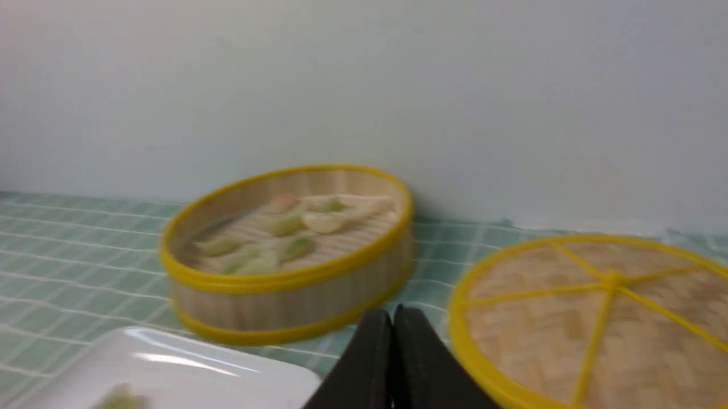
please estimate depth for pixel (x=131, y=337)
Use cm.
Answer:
approximately 42.9 centimeters
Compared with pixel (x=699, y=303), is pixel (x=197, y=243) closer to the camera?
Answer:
no
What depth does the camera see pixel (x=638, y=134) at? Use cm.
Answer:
approximately 50.9 centimeters
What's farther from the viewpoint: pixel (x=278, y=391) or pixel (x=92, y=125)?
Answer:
pixel (x=92, y=125)
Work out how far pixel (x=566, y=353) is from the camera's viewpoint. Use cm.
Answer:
approximately 36.6 centimeters
